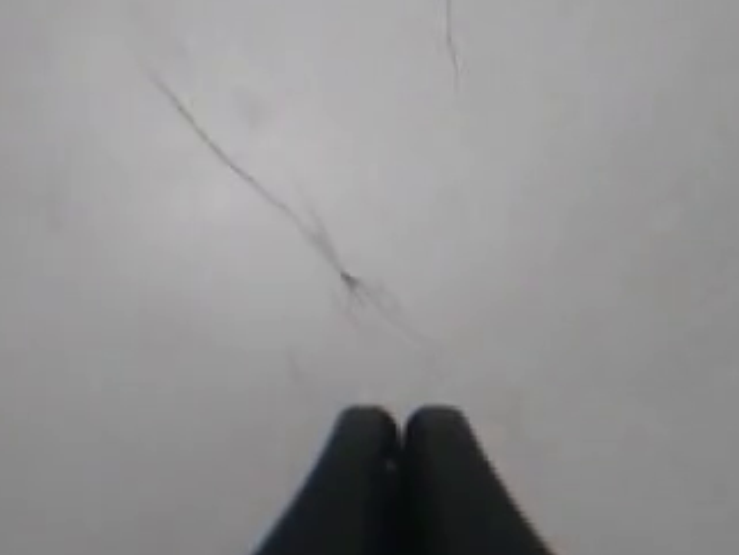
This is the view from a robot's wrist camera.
Question: between the spot at x=362, y=445 and the spot at x=657, y=510 which is further from camera
Answer: the spot at x=657, y=510

Question: between the spot at x=588, y=466 and the spot at x=677, y=125 which is further from camera
Answer: the spot at x=588, y=466

Question: how far away is the spot at x=569, y=141 from the camera in this shot
No need to be exact.
Answer: about 24cm

Question: What's the depth to the spot at x=701, y=252? No need to be exact.
Answer: about 24cm

Question: What's the z-distance of the spot at x=456, y=341 from the camera? No need to be exact.
Answer: about 27cm

